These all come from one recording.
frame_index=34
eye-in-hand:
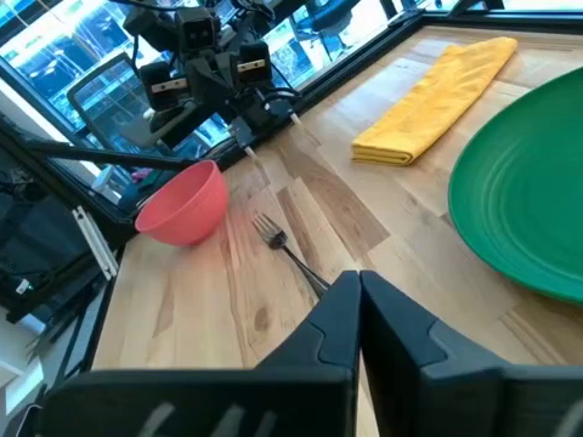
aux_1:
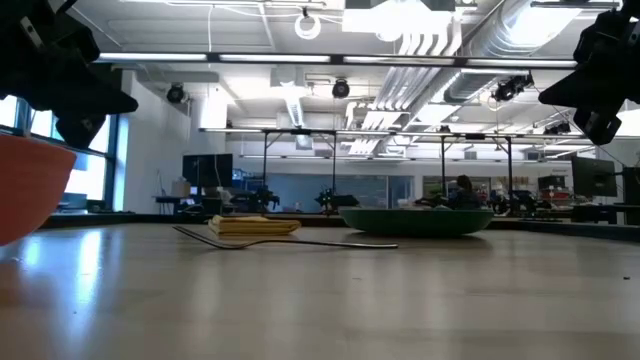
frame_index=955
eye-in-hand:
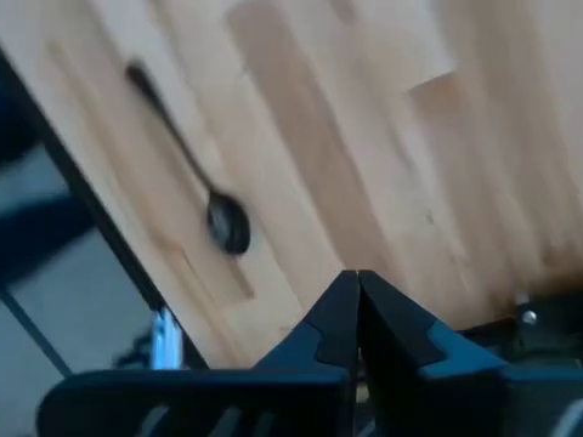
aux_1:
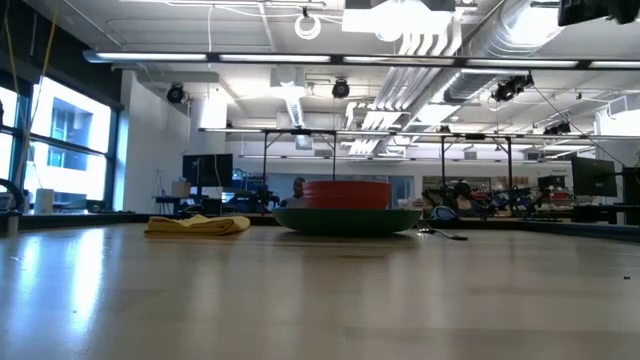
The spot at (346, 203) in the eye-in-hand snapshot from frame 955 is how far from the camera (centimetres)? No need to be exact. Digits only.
33

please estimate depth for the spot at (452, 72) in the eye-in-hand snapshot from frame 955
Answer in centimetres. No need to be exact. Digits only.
27

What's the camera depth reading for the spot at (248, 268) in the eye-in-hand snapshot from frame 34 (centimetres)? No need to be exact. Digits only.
50

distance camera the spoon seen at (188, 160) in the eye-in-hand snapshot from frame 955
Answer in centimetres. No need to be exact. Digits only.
35

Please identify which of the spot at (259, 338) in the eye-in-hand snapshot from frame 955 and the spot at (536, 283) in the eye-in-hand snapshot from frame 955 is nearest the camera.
spot at (536, 283) in the eye-in-hand snapshot from frame 955

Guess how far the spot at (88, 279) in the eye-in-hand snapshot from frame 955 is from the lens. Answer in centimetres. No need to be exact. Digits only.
135

